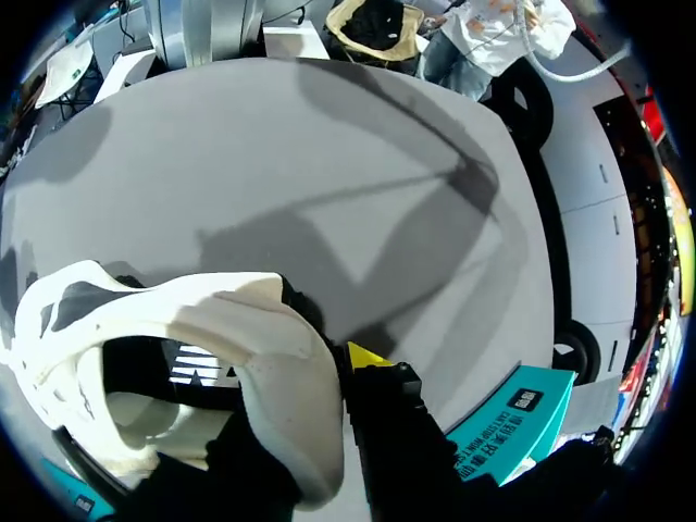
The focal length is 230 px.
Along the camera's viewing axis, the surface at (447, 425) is 25.1 cm out.
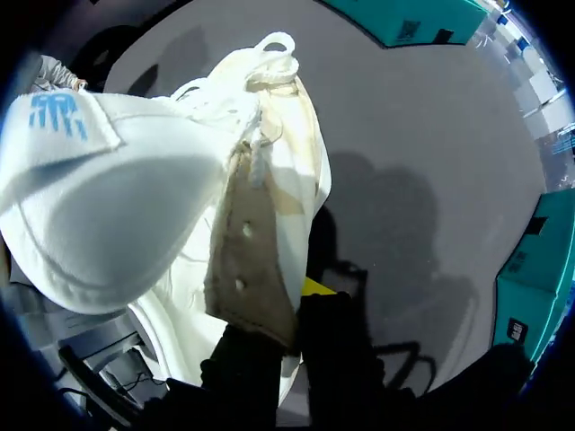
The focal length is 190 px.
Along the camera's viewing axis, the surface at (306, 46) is 20.3 cm out.
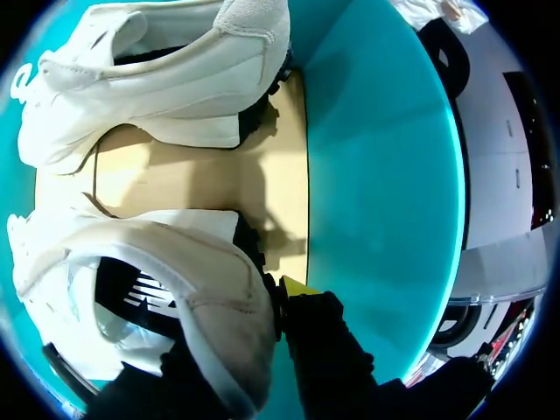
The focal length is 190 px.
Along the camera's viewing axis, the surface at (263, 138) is 15.8 cm out.
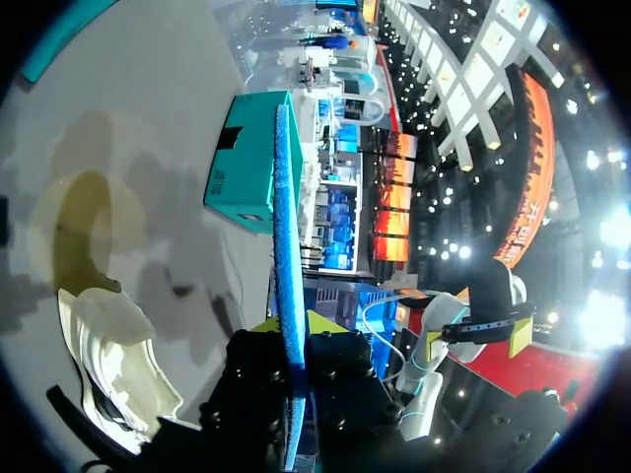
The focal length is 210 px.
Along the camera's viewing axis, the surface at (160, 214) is 26.2 cm out.
